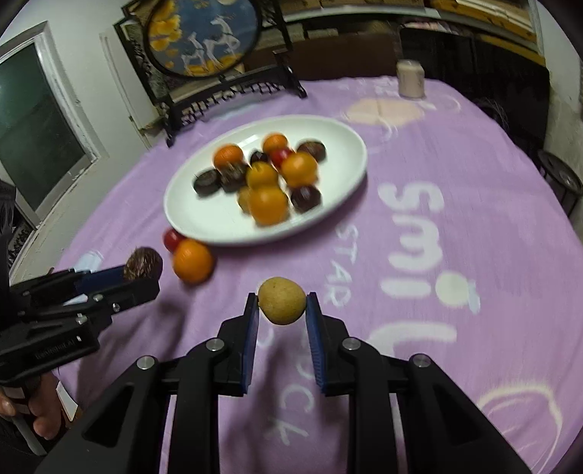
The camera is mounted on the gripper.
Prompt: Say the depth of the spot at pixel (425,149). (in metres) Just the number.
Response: 0.270

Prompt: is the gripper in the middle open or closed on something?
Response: closed on a small round item

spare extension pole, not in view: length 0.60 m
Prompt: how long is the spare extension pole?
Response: The spare extension pole is 0.60 m long.

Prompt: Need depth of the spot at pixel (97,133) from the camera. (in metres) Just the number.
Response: 0.907

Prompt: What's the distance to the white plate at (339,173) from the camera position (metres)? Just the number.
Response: 0.258

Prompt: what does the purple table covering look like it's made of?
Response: It looks like printed fabric or a similar thin cloth-like sheet.

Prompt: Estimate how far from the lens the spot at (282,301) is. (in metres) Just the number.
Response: 0.108

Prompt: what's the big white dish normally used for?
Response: holding or serving food

